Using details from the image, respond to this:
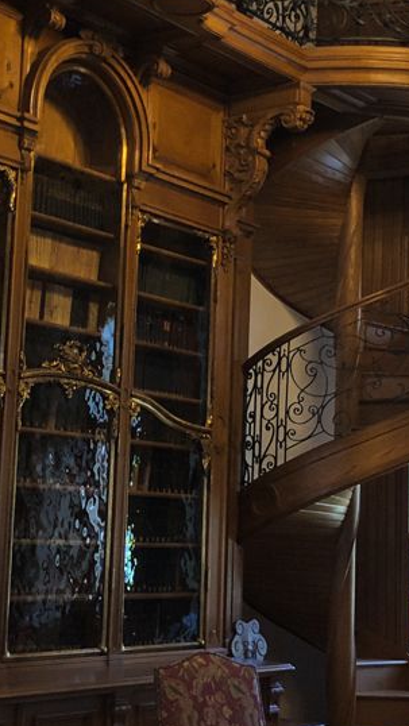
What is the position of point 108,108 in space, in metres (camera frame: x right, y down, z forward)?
(-0.51, -1.34, 7.03)

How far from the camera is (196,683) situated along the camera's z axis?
578 centimetres

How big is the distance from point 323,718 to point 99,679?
3.06 m

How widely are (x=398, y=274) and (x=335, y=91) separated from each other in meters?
2.18

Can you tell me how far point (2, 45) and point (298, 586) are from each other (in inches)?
140

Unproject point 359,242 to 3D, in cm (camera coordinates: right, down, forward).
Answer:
(103, -80, 882)

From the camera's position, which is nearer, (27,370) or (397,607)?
(27,370)

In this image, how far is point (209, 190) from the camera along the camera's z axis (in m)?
7.55

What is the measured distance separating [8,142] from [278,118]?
188cm

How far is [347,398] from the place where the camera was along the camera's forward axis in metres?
8.23

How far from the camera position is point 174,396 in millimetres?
7333

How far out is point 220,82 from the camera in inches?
301

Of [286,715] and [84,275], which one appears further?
[286,715]

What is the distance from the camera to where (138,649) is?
272 inches

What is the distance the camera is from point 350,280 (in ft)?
28.5

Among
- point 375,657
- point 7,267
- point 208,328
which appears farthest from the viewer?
point 375,657

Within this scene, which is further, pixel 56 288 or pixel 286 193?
pixel 286 193

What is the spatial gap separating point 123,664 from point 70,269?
2.02 m

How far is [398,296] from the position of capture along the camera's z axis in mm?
9216

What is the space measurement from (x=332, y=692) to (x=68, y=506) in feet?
7.91

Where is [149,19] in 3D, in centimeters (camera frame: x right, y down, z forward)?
(-28, -176, 681)

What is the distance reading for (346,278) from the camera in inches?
341

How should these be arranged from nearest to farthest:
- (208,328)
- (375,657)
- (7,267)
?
(7,267), (208,328), (375,657)
